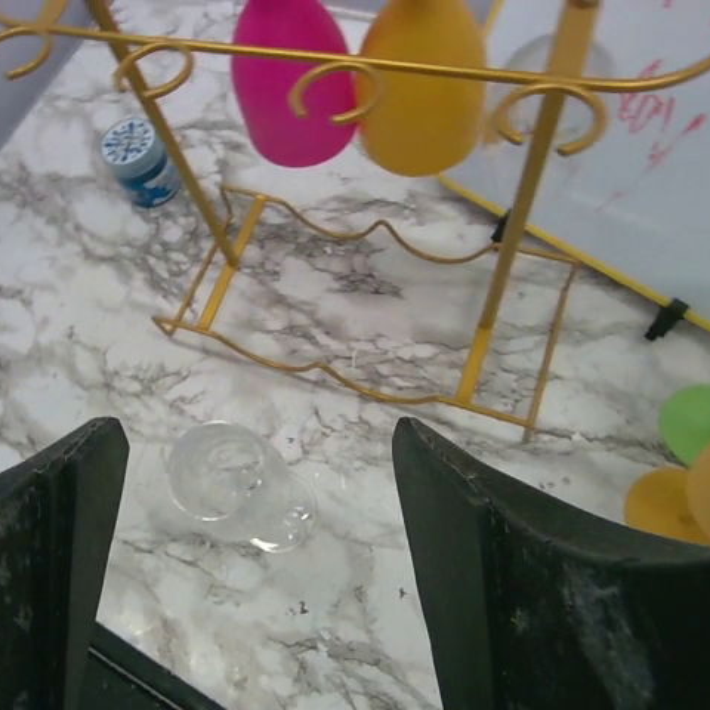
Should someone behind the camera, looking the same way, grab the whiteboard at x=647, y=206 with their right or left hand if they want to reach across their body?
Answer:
left
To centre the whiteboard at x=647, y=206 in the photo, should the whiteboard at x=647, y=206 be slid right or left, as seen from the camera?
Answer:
left
